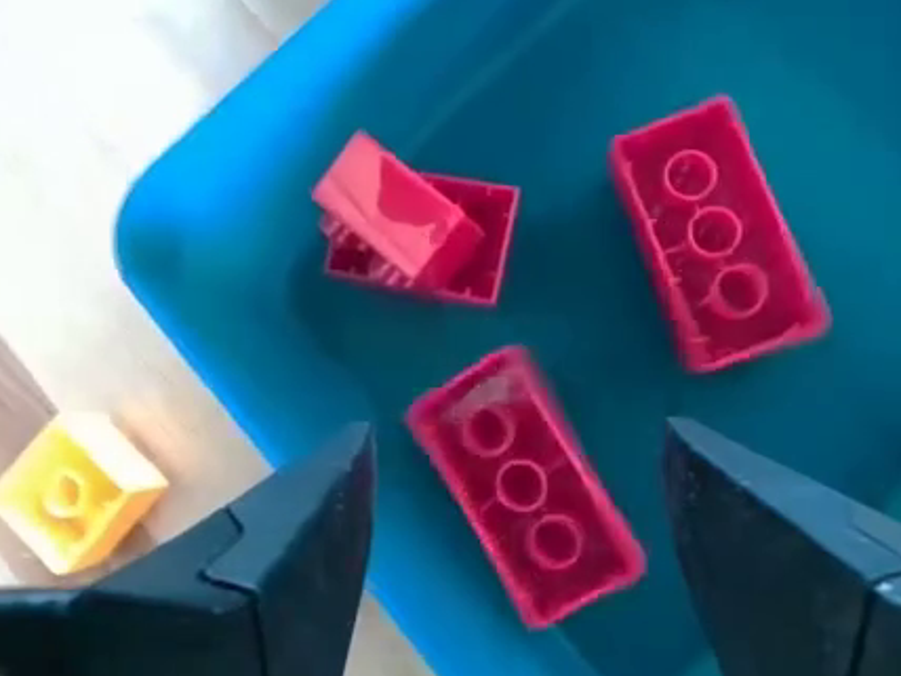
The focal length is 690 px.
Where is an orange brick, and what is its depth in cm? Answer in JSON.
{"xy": [78, 487], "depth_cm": 19.4}
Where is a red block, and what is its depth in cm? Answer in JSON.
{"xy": [491, 430], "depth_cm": 18.3}
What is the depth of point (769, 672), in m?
0.075
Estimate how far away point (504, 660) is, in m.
0.156
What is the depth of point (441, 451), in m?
0.181
